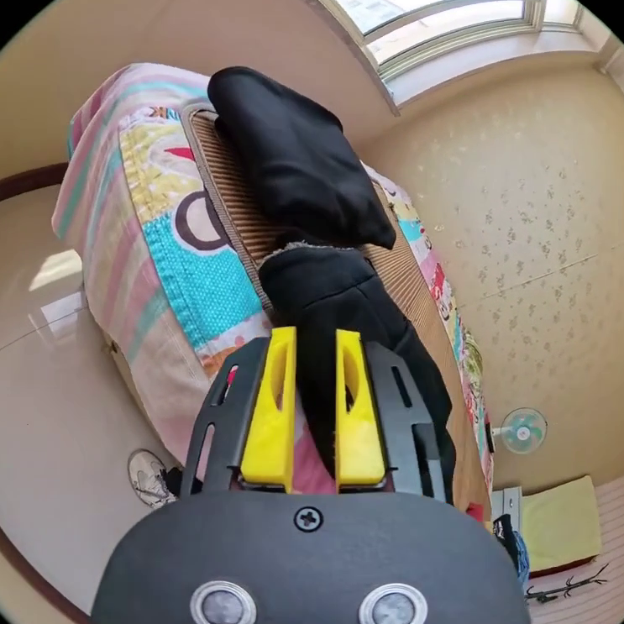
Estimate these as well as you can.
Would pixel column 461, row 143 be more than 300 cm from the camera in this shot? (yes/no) no
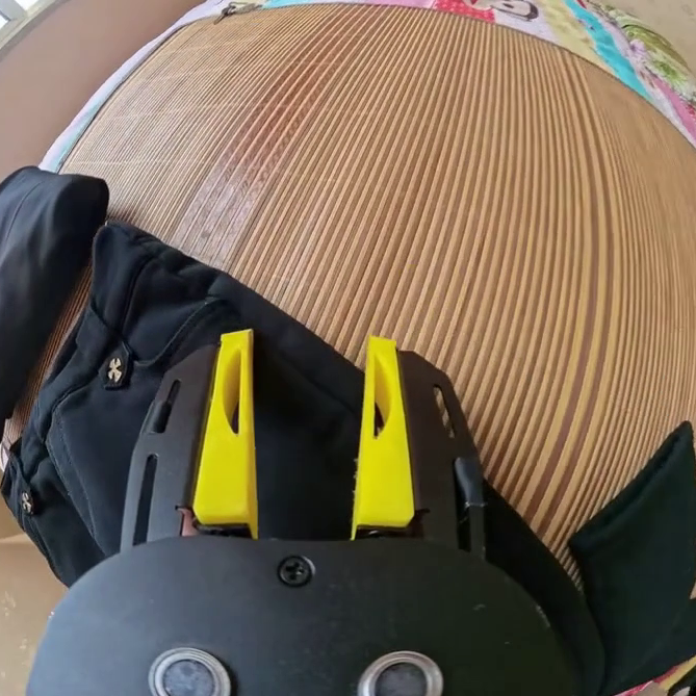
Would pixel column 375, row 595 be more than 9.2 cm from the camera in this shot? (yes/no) no
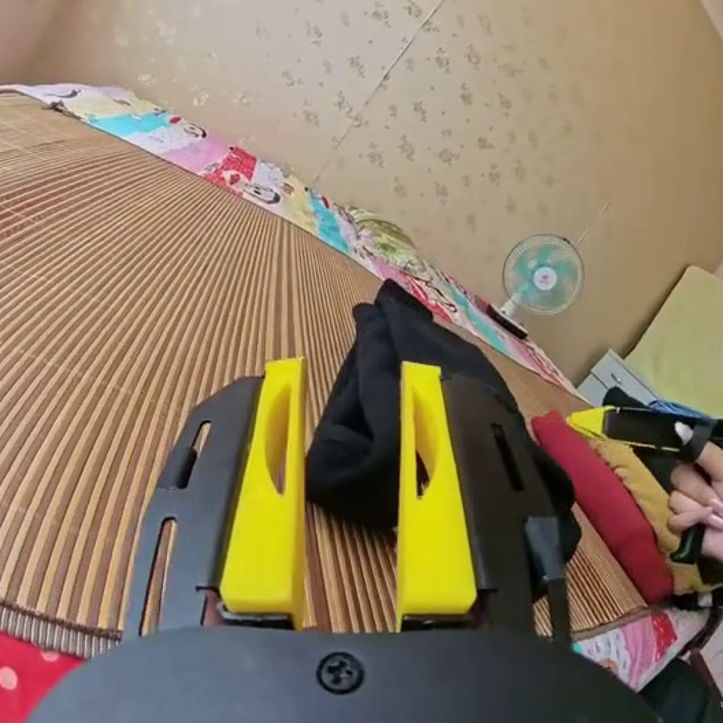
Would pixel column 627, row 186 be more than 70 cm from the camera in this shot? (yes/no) yes
